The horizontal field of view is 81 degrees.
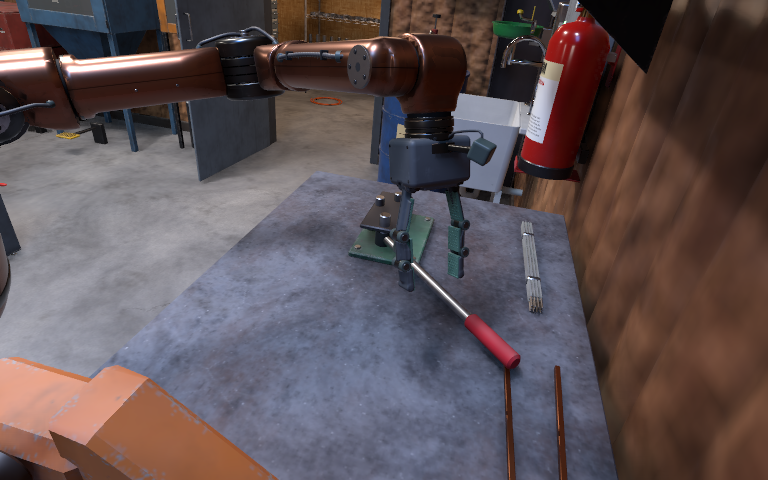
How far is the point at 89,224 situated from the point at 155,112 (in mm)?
1957

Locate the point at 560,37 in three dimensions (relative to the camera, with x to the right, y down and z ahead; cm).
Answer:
(43.0, -49.4, 109.4)

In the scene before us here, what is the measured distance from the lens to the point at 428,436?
59.3 centimetres

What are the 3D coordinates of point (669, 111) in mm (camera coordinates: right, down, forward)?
(482, -217, 757)

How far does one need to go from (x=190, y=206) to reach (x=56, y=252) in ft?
2.567

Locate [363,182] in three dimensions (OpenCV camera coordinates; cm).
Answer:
(-5.9, -16.6, 129.7)

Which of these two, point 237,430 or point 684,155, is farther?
point 684,155

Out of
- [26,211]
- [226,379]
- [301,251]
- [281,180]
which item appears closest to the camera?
[226,379]

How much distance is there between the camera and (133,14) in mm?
3343

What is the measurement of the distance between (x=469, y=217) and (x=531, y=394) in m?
0.569

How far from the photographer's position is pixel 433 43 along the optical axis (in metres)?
0.517

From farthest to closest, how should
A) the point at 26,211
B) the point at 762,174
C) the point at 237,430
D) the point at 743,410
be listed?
the point at 26,211, the point at 237,430, the point at 762,174, the point at 743,410

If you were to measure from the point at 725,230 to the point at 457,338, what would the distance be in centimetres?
40.4

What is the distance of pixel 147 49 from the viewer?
12.840 feet

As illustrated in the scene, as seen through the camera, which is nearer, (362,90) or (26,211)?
(362,90)

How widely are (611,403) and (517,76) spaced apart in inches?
111.97

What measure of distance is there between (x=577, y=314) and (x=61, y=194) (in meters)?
3.253

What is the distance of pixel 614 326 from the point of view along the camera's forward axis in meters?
0.814

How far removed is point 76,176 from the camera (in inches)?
124.77

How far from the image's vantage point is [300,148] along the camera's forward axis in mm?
4044

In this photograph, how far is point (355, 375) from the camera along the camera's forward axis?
672 millimetres

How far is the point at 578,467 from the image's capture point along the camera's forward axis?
0.572m

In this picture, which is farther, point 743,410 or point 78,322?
point 78,322
